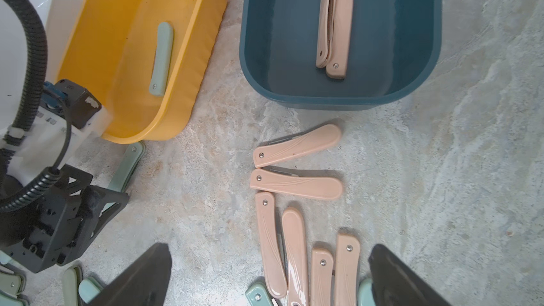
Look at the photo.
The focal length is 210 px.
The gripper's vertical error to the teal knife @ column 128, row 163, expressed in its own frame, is 3.2 in down.
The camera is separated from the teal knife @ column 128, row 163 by 11.5 in.
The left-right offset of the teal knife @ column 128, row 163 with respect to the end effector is 7.6 in left.
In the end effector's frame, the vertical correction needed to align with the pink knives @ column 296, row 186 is 2.6 in down.
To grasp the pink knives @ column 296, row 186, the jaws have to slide right.
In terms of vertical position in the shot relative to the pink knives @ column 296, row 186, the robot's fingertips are further down.
